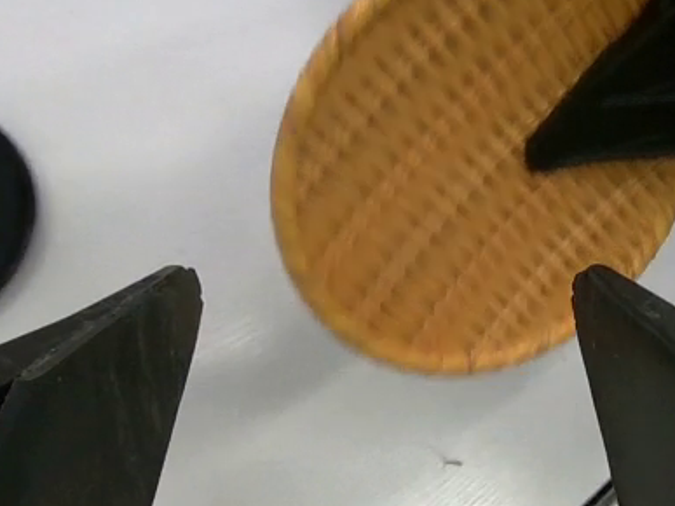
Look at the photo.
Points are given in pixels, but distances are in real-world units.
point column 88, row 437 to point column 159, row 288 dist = 3.4 cm
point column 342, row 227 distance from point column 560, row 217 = 9.3 cm
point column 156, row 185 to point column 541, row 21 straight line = 27.8 cm
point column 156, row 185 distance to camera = 43.5 cm
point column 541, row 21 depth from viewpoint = 23.0 cm
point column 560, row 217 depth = 27.3 cm
